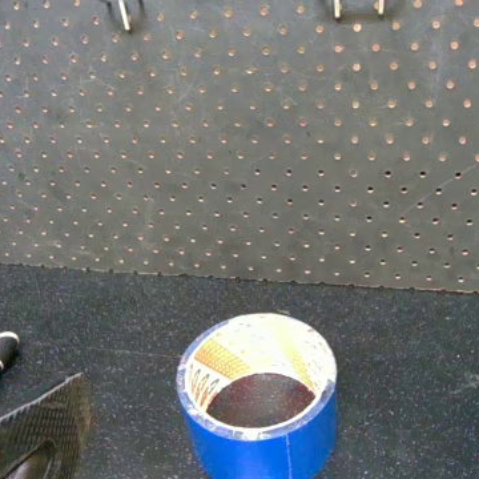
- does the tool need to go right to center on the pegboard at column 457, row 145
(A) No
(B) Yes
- B
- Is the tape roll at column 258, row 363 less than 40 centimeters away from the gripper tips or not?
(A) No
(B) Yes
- B
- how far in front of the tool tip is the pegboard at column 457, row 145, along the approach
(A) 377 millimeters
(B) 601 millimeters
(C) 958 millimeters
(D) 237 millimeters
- D
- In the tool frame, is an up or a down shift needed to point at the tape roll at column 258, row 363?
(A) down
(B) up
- A
